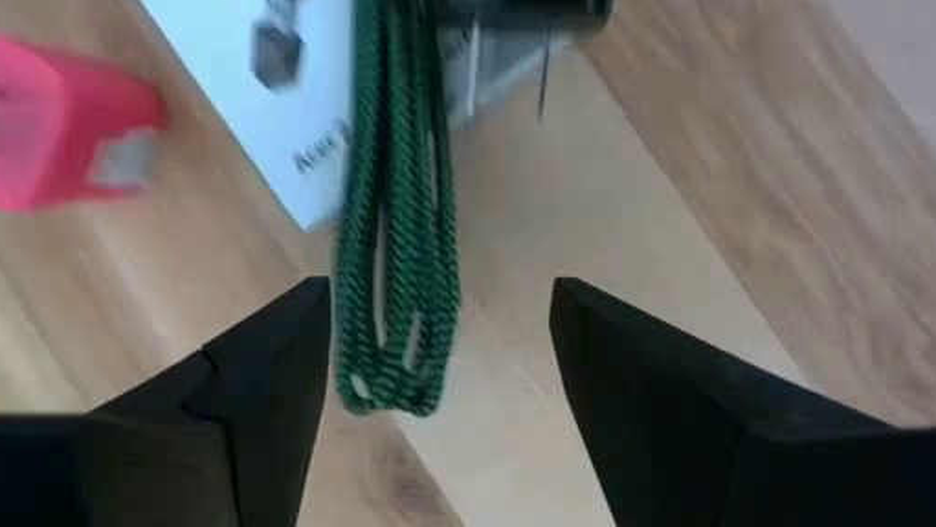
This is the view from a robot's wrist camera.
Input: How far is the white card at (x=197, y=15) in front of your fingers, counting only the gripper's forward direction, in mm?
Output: 45
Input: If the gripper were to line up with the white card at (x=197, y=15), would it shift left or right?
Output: left
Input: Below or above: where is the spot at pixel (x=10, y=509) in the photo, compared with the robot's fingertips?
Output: below
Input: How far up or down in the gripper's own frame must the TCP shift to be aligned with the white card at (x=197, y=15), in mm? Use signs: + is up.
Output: 49
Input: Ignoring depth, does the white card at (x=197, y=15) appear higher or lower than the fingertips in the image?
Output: higher
